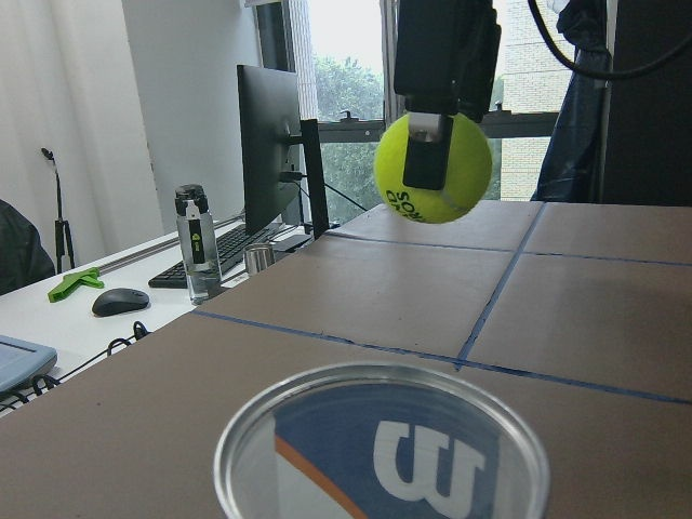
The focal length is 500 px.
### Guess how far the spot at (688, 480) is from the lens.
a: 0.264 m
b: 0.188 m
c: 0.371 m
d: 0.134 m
c

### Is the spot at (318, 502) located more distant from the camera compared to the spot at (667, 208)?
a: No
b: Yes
a

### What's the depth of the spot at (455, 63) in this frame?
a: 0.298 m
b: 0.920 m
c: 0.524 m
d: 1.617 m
a

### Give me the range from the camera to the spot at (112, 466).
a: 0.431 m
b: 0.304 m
a

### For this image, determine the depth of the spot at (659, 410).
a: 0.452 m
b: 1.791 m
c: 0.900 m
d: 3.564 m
a

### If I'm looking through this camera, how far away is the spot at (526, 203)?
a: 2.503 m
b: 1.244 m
b

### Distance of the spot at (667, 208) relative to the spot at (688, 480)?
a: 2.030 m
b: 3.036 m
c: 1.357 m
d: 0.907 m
d

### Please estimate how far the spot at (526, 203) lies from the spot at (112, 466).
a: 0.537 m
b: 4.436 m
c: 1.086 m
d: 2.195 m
c

